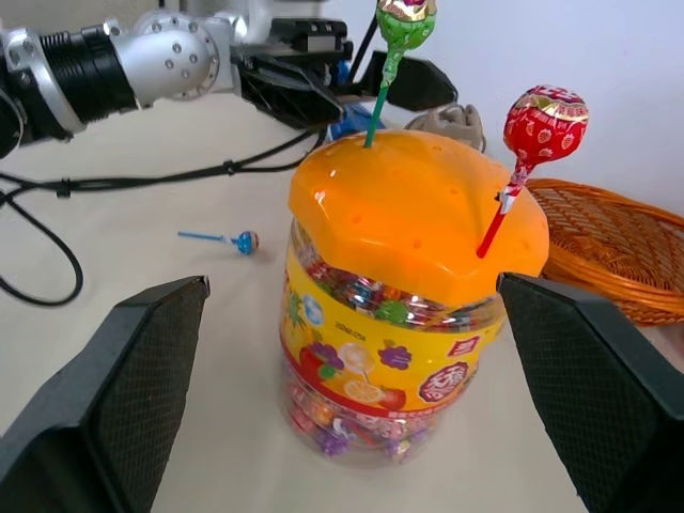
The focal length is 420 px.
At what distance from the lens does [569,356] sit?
0.073 metres

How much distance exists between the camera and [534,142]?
0.490 feet

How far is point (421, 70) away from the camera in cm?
24.1

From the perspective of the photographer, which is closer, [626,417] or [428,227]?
[626,417]

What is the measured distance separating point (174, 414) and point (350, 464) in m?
0.258

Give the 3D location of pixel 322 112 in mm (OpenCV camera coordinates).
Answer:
(-6, -68, 202)

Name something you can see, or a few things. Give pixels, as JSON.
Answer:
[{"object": "table", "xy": [127, 215]}, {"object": "blue lollipop", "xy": [221, 238]}]

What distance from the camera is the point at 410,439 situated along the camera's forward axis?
29.1 cm

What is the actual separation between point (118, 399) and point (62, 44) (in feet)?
0.922

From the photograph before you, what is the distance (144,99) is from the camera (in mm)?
290

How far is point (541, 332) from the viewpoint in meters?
0.083

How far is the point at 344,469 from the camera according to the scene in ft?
0.983

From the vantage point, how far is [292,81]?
0.679 ft

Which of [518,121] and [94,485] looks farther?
[518,121]

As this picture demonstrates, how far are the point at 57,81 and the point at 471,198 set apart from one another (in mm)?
252

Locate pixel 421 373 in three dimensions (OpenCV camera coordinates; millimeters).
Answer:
(47, 64, 226)

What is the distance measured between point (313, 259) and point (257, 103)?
0.090m

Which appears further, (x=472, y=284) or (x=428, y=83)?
(x=428, y=83)
